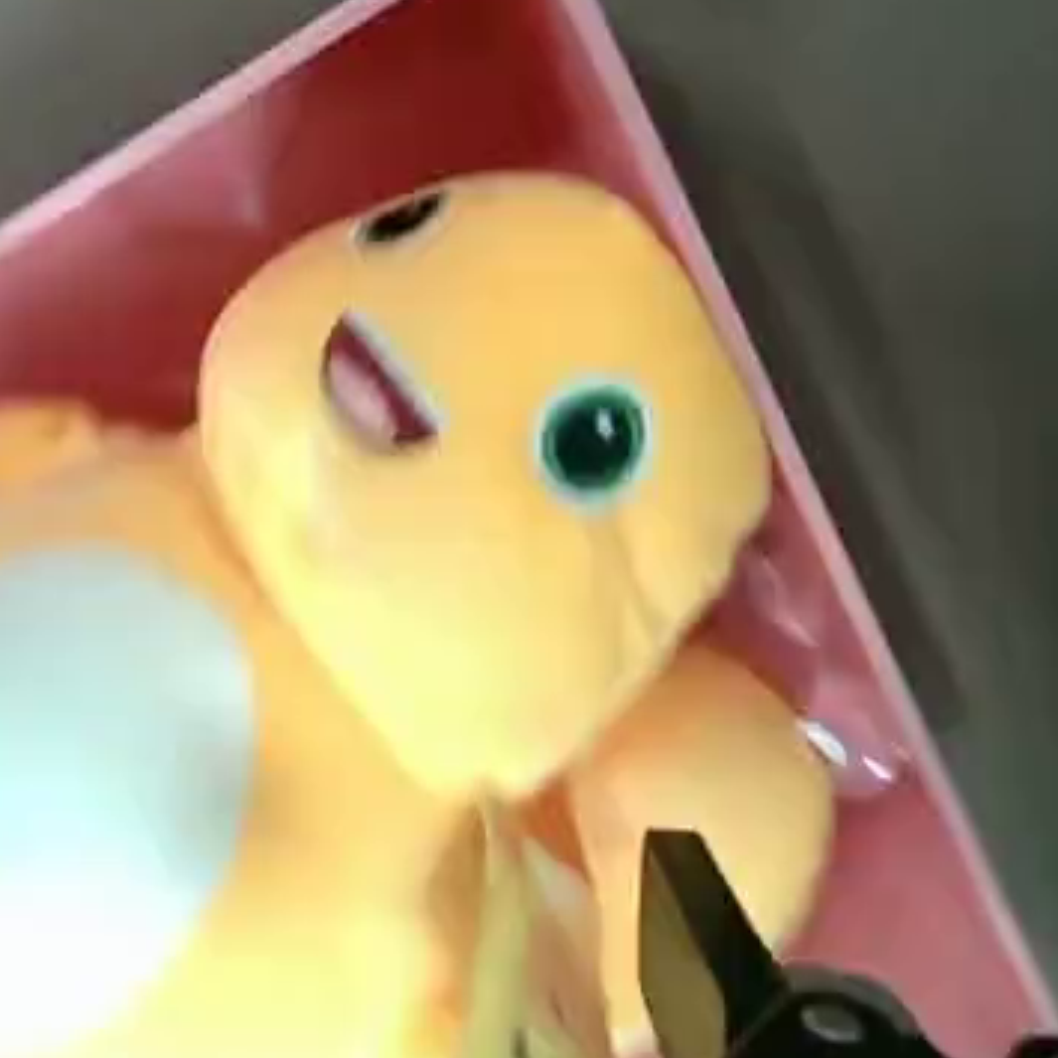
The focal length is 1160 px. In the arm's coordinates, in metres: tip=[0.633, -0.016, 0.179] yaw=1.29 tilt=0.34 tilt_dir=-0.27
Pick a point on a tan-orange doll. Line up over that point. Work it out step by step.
Tan-orange doll: at (219, 678)
Spot straight below the gripper: (327, 637)
Error right in the image ~ -0.018 m
Error up in the image ~ -0.005 m
Image right, in the arm's axes = (cos(yaw), sin(yaw)) = (cos(1.29), sin(1.29)) = (0.277, 0.961)
Image up, in the arm's axes = (-sin(yaw), cos(yaw)) = (-0.961, 0.277)
Move = error right * image right + error up * image up = -0.018 * (0.277, 0.961) + (-0.005) * (-0.961, 0.277) = (0.000, -0.019) m
New position = tip + move = (0.633, -0.016) + (0.000, -0.019) = (0.633, -0.035) m
Distance to move = sqrt(0.000**2 + (-0.019)**2) = 0.019 m
Lined up already (within 0.02 m)? 0.019 < 0.02, so yes
